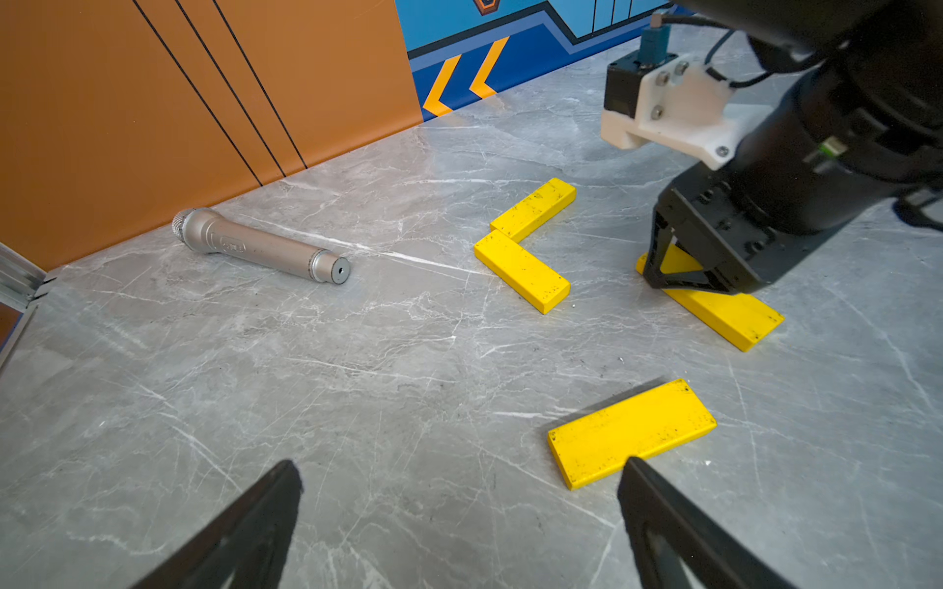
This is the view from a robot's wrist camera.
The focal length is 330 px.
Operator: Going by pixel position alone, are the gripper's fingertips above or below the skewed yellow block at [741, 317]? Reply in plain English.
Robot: In the 2D image, the gripper's fingertips are below the skewed yellow block at [741, 317].
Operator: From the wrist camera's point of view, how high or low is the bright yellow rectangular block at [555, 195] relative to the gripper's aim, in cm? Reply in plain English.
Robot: For the arm to point straight at the bright yellow rectangular block at [555, 195], its up/down shift in the gripper's own frame is 1.7 centimetres up.
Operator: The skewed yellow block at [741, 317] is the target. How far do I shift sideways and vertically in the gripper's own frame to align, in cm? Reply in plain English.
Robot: The sideways and vertical offset from the gripper's axis to the skewed yellow block at [741, 317] is 19.1 centimetres right and 3.0 centimetres down.
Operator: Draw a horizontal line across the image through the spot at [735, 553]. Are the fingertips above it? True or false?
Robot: True.
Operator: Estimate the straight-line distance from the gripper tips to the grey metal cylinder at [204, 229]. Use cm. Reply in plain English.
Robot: The separation between the fingertips and the grey metal cylinder at [204, 229] measures 40.5 centimetres.
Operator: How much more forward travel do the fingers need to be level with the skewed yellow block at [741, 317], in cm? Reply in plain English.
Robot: In the pointing direction, the distance still to close between the jaws and the skewed yellow block at [741, 317] is 12.9 centimetres.
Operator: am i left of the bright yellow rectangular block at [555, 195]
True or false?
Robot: true
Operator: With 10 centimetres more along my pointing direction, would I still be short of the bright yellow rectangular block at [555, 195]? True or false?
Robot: true
